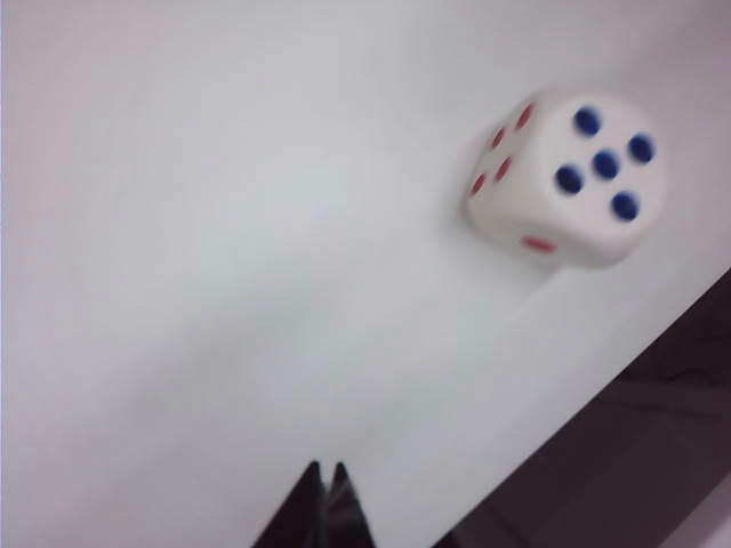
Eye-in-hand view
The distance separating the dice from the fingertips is 20.6cm.
